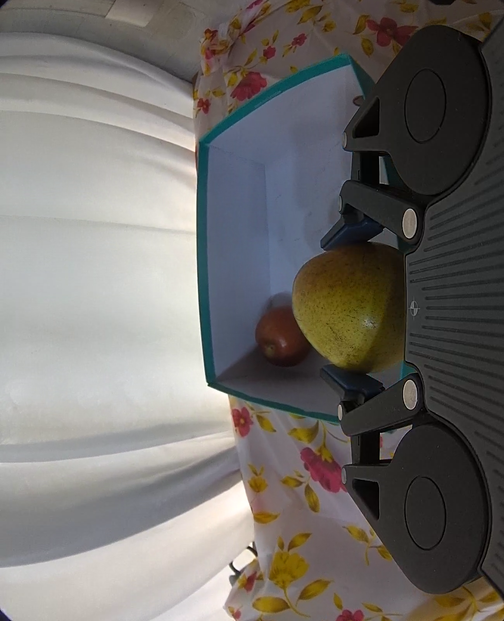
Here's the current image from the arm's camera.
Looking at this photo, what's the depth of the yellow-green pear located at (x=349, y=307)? roughly 10 cm
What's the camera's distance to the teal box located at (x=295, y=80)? roughly 20 cm
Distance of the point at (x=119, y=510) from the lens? roughly 26 cm
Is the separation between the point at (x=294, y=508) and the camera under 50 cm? yes
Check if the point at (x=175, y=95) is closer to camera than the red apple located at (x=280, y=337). no
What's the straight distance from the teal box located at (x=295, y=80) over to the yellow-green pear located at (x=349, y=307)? roughly 22 cm
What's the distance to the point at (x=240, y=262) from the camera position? roughly 34 cm
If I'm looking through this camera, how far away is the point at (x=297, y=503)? roughly 35 cm
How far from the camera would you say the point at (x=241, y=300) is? roughly 34 cm
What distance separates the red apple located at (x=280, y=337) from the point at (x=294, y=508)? roughly 26 cm
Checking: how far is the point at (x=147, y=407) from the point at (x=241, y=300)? roughly 18 cm
